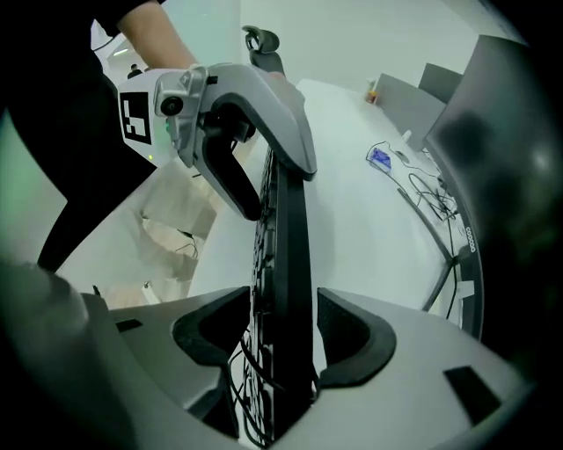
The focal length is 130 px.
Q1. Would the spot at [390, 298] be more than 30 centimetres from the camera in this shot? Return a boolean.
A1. false

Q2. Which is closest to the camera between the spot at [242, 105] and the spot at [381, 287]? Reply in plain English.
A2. Closer: the spot at [242, 105]

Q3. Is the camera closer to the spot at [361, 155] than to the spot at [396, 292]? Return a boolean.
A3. false

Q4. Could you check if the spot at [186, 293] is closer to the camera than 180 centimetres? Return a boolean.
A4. true

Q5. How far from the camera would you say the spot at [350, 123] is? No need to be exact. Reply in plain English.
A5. 41 centimetres from the camera.

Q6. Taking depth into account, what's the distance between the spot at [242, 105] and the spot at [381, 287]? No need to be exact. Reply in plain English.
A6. Somewhere around 27 centimetres.

